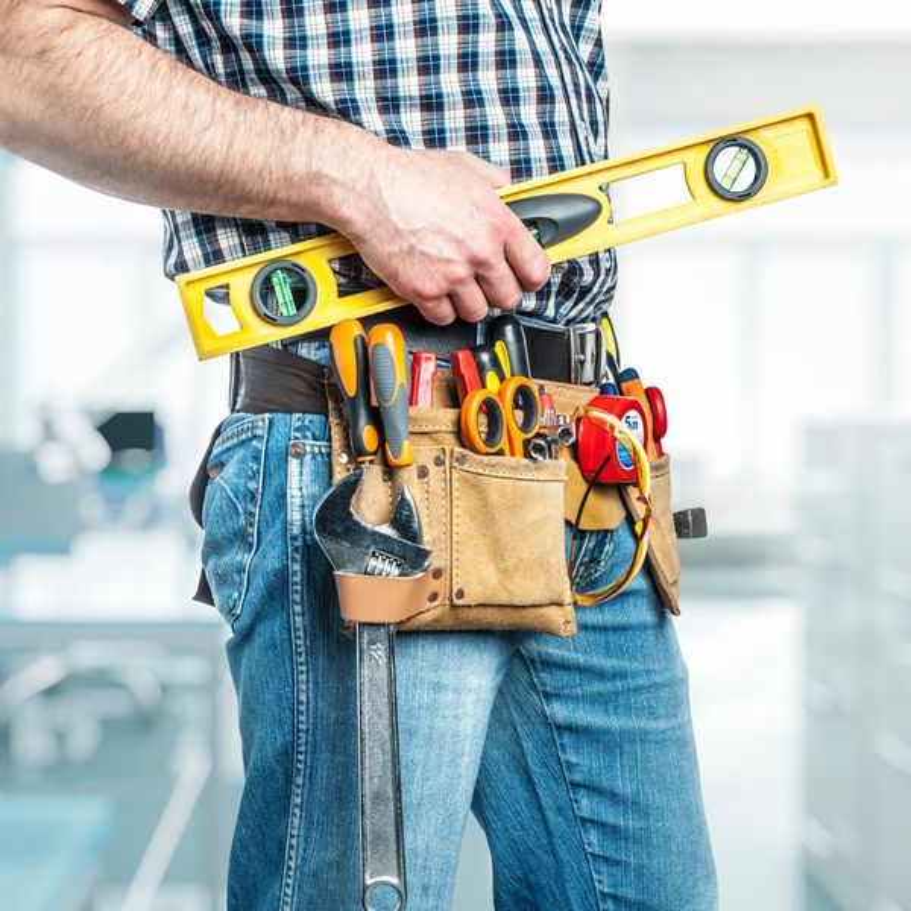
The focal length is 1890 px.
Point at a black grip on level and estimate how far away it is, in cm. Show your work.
Position in the image: (556, 214)
Endpoints: (518, 216), (600, 213)
Apparent size = sqrt((600 - 518)^2 + (216 - 213)^2) = 82 px
True size: about 6.5 cm
Depth = focal length * true size / apparent size = 1890 * 6.5 / 82 = 149.8 cm
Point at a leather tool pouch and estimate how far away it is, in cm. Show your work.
Position in the image: (498, 520)
Endpoints: (334, 456), (674, 589)
Apparent size = sqrt((674 - 334)^2 + (589 - 456)^2) = 365 px
True size: about 28.6 cm
Depth = focal length * true size / apparent size = 1890 * 28.6 / 365 = 148.1 cm
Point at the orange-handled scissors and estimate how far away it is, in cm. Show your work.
Position in the image: (501, 418)
Endpoints: (465, 444), (536, 392)
Apparent size = sqrt((536 - 465)^2 + (444 - 392)^2) = 88 px
True size: about 7.0 cm
Depth = focal length * true size / apparent size = 1890 * 7.0 / 88 = 150.3 cm
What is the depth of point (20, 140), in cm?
143.0
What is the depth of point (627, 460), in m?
1.562
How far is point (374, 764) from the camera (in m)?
1.382
